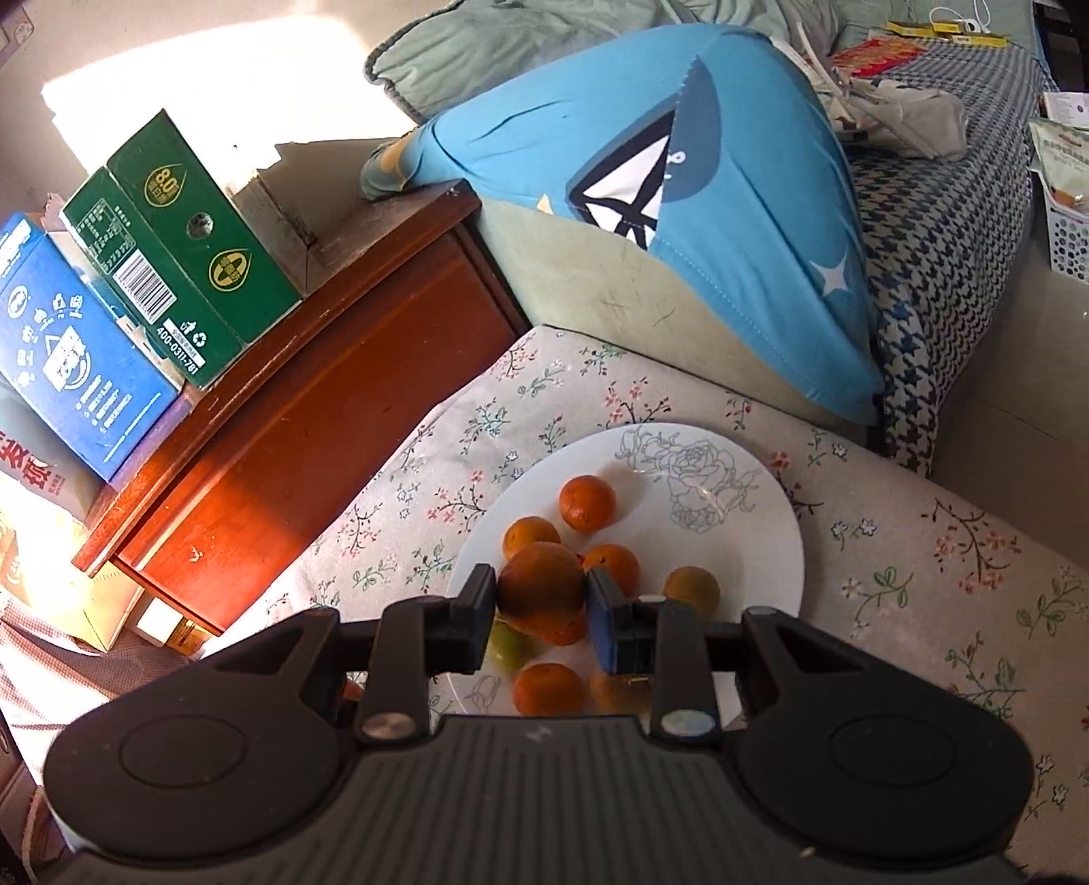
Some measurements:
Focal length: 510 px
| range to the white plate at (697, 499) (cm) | 26.6 |
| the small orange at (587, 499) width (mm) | 31 |
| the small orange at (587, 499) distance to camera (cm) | 27.6 |
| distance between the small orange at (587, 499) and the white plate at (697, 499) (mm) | 61 |
